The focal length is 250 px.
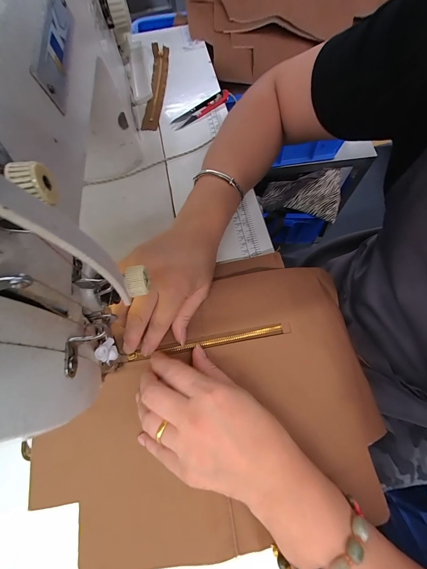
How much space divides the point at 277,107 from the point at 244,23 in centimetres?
31.8

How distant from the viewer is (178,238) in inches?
10.01

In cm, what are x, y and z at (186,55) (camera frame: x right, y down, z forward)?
(-4.9, -41.1, 44.9)

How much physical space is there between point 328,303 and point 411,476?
25.5 centimetres

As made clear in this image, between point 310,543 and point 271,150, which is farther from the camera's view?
point 271,150

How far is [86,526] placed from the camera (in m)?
0.219

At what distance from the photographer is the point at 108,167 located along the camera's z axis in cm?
34.1

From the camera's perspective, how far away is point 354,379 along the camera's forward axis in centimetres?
25.9

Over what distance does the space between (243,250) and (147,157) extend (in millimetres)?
197

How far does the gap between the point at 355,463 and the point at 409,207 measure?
244 millimetres

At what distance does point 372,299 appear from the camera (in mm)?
346

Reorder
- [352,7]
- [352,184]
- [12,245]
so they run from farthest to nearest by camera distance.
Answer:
[352,184], [352,7], [12,245]

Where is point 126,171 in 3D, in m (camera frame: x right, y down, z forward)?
(-0.123, -0.159, 0.354)

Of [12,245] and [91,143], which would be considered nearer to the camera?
[12,245]

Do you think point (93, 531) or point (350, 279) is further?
point (350, 279)

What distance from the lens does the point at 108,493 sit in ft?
0.752

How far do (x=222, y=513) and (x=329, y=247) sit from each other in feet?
1.385

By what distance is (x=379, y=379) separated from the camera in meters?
0.356

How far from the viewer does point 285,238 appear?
35.47 inches

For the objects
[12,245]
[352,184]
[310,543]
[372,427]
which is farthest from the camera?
[352,184]

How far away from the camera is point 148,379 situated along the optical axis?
223mm

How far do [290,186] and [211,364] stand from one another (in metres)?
0.766

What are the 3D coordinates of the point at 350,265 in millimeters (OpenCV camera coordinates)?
(242, -33, 441)
